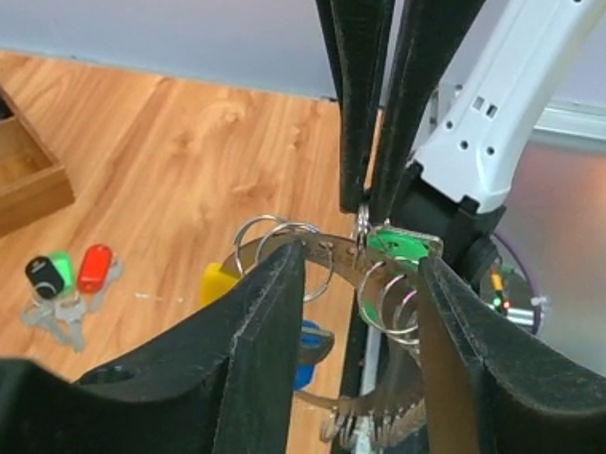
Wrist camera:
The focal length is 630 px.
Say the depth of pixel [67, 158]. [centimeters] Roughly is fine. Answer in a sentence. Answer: In this image, the depth of pixel [67, 158] is roughly 65 cm.
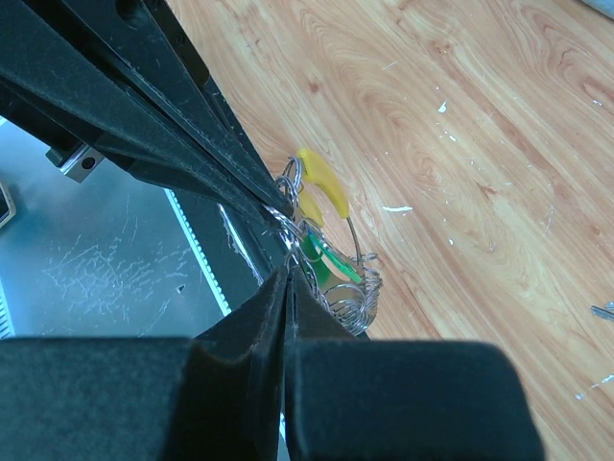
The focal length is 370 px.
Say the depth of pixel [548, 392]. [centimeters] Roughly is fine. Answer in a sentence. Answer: In this image, the depth of pixel [548, 392] is roughly 36 cm.
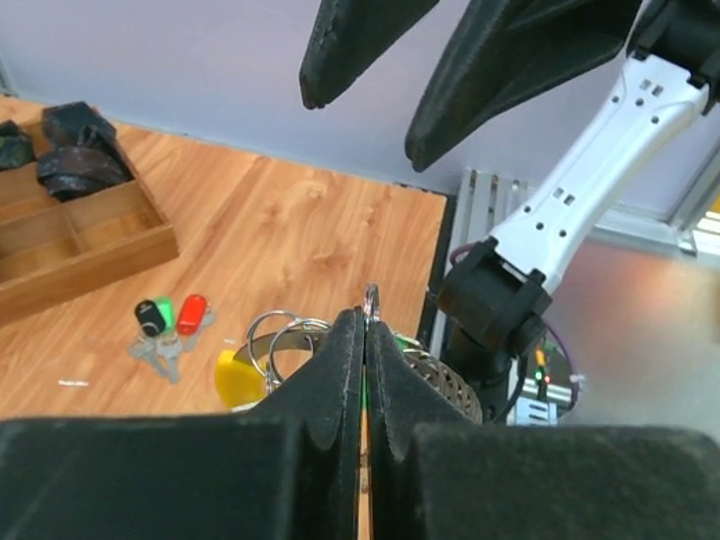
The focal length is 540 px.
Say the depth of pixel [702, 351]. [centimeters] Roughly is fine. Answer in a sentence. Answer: In this image, the depth of pixel [702, 351] is roughly 59 cm.
